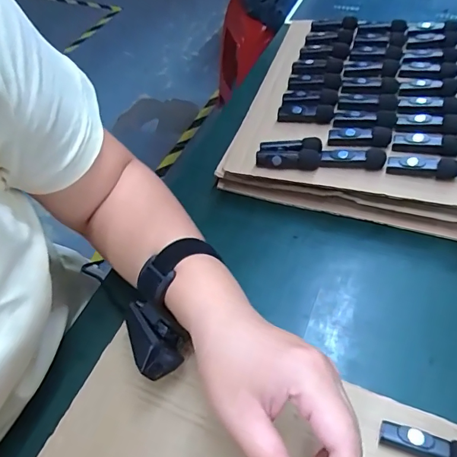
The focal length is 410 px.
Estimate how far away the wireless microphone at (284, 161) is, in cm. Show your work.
Edge pixels: (255, 159), (320, 159)
True size parallel to the image plane: about 6.8 cm
Size in pixels = 320 - 255 = 65 px
Depth = focal length * true size / size in pixels = 410 * 6.8 / 65 = 42.9 cm
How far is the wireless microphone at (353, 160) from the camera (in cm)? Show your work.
Edge pixels: (320, 159), (386, 159)
True size parallel to the image plane: about 6.7 cm
Size in pixels = 386 - 320 = 66 px
Depth = focal length * true size / size in pixels = 410 * 6.7 / 66 = 41.6 cm
